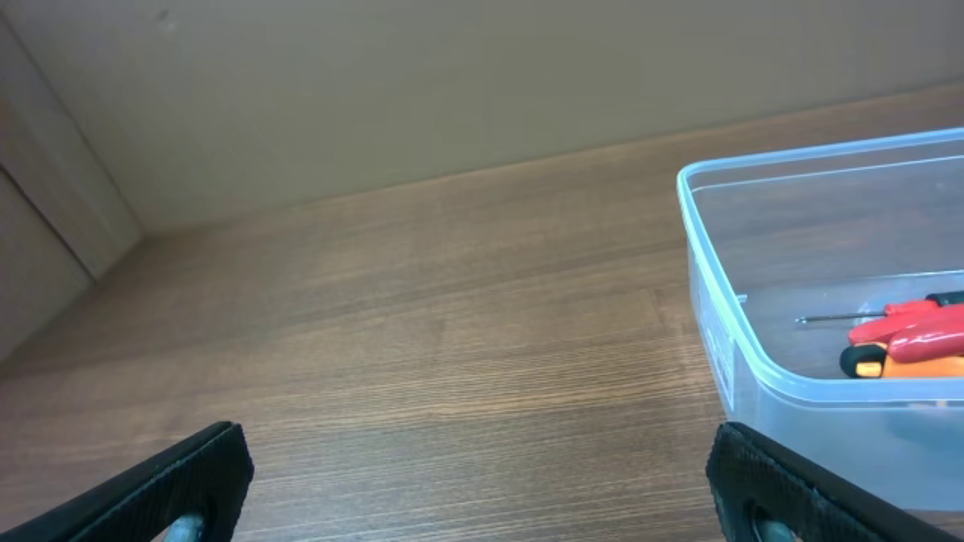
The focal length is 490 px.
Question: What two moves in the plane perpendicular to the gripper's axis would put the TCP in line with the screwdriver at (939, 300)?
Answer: It's 270 mm to the right and 68 mm down.

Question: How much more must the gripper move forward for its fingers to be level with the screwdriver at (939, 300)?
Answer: I'd say 180 mm.

